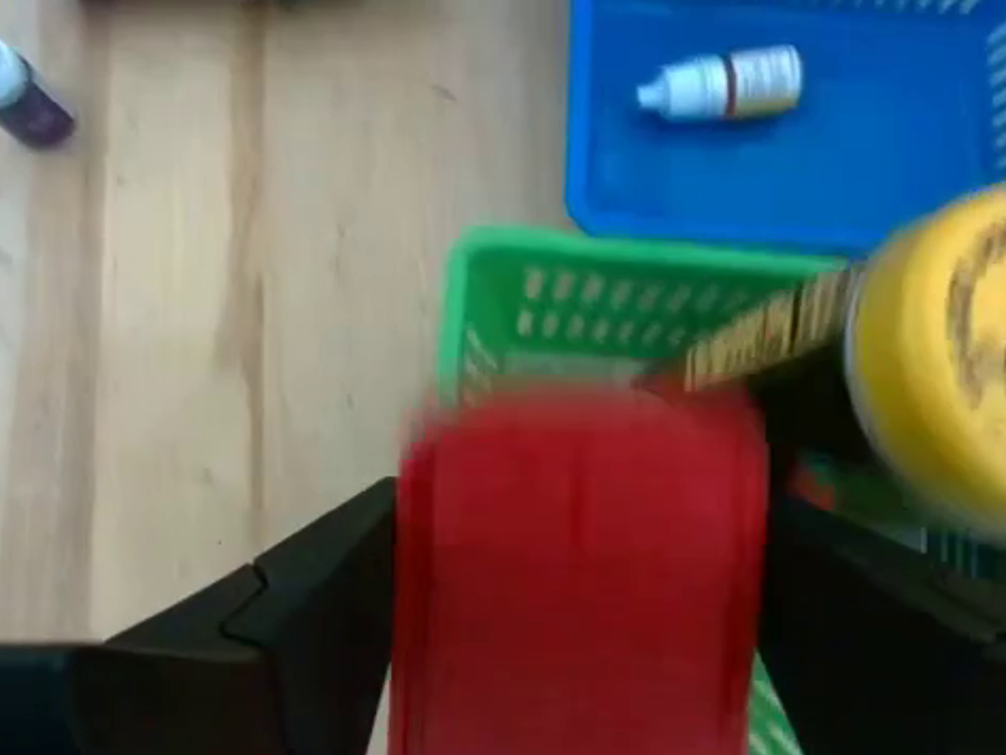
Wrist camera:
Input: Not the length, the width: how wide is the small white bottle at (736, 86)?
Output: That'd be about 0.7 inches.
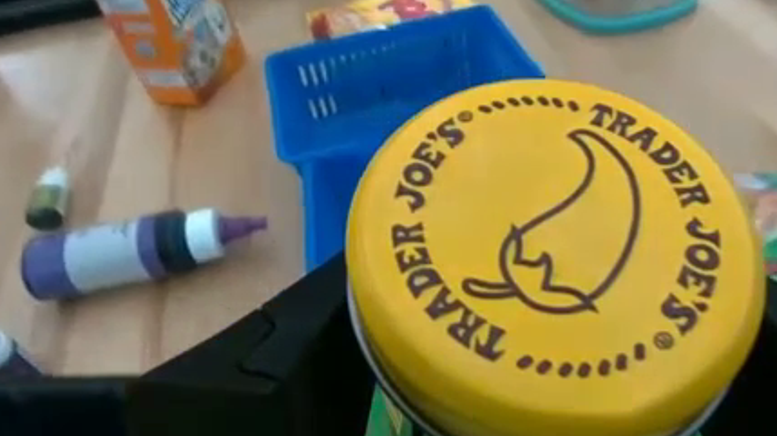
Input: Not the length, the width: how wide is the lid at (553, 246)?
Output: That'd be about 1.8 inches.
